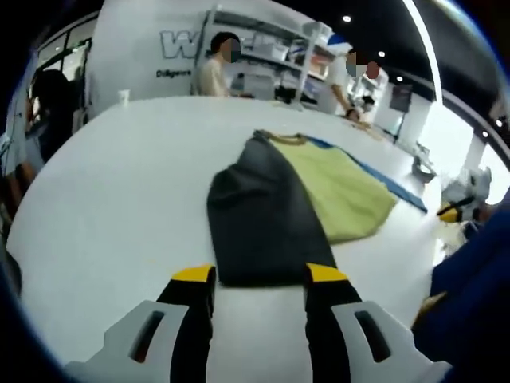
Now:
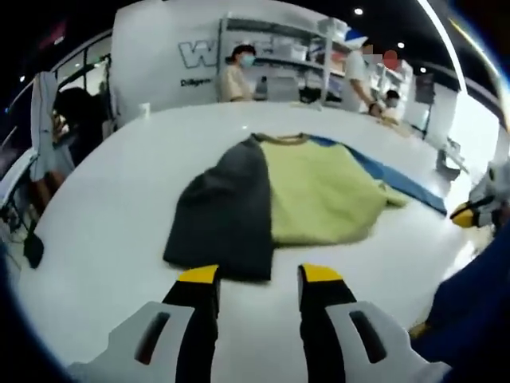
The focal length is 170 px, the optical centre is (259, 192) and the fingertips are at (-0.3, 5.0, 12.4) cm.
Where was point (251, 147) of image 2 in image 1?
[266, 144]
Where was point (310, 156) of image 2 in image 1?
[313, 157]
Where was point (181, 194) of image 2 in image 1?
[208, 193]
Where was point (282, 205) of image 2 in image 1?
[320, 205]
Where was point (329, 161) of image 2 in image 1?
[331, 162]
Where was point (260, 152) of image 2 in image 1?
[277, 151]
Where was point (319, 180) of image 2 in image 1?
[332, 180]
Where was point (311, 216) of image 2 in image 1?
[339, 214]
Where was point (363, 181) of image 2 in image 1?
[369, 182]
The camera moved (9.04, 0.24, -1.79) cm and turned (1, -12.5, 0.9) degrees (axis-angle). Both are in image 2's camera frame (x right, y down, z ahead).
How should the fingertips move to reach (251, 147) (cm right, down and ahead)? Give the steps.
Same point in image 1: (266, 144)
Lens distortion: small
Corrected for the turn = (266, 144) rotated by (-1, 12.5, -0.9) degrees = (303, 145)
Shift in x = 303 - 251 = 52 px
Pixels from centre = 303 - 259 = 44 px
Depth = (focal length * move right - pixels from centre * move ahead) / shift = (170 * 9.04 - 44 * (-1.79)) / 52 = (1536.8 - (-78.76)) / 52 = 1615.56 / 52 = 31.1 cm
Right of the camera ~ -1.5 cm
Down from the camera ~ -8.5 cm
From the fingertips = (right, down, depth) - fingertips = (-1.5, -8.5, 31.1) - (-0.3, 5.0, 12.4) = (-1.2, -13.5, 18.7) cm
Would the fingertips close on that exact spot? no
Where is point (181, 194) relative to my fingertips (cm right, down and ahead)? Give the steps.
Same point in image 1: (208, 193)
Lens distortion: small
Corrected for the turn = (208, 193) rotated by (-1, 12.5, -0.9) degrees = (247, 196)
Shift in x = 247 - 181 = 66 px
Pixels from centre = 247 - 259 = -12 px
Depth = (focal length * move right - pixels from centre * move ahead) / shift = (170 * 9.04 - (-12) * (-1.79)) / 66 = (1536.8 - 21.48) / 66 = 1515.32 / 66 = 23.0 cm
Right of the camera ~ -11.4 cm
Down from the camera ~ 0.3 cm
From the fingertips = (right, down, depth) - fingertips = (-11.4, 0.3, 23.0) - (-0.3, 5.0, 12.4) = (-11.1, -4.7, 10.6) cm
Would the fingertips close on that exact spot? no
